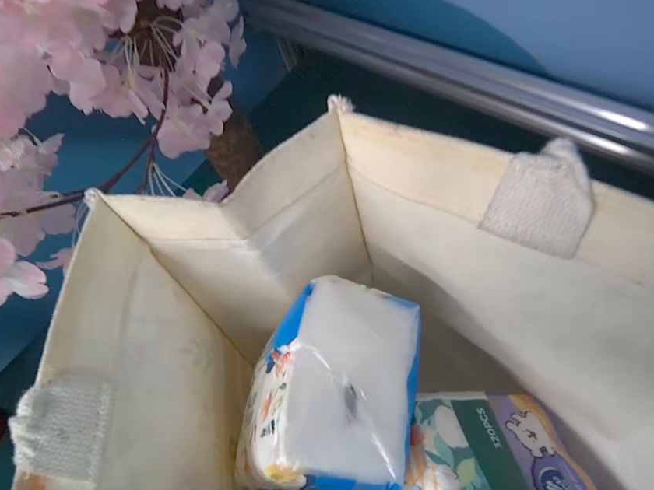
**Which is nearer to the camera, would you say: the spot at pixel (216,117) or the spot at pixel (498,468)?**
spot at pixel (498,468)

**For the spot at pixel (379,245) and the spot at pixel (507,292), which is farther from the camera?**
spot at pixel (379,245)

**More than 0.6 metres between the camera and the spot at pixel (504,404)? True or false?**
false

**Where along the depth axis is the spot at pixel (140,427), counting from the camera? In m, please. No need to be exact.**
0.23

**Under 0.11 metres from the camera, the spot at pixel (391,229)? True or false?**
false

